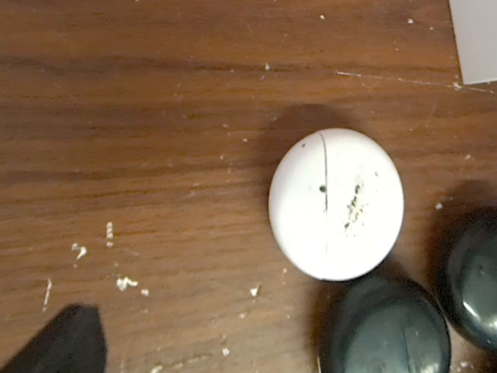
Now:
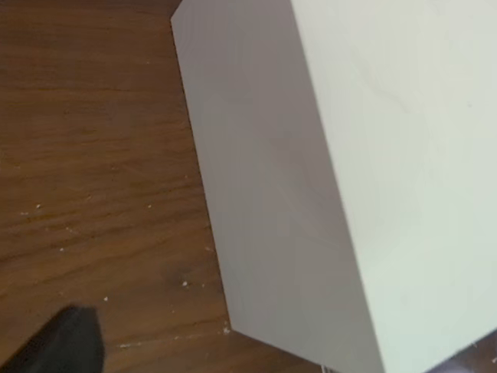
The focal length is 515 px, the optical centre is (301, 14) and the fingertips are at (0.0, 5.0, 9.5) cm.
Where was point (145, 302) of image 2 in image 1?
[366, 32]
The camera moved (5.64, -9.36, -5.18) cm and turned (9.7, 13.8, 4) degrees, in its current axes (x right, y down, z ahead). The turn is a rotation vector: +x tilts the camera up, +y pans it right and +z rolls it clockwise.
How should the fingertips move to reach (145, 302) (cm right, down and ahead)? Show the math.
Match in image 1: (366, 32)
Lens distortion: small, but non-square pixels can throw off triangulation
Depth ≈ 26.2 cm
Right of the camera ≈ -7.9 cm
Down from the camera ≈ 13.6 cm
From the fingertips = (right, down, depth) − fingertips = (-7.9, 13.6, 26.2) − (0.0, 5.0, 9.5) = (-7.9, 8.6, 16.7) cm
Between the fingers? no
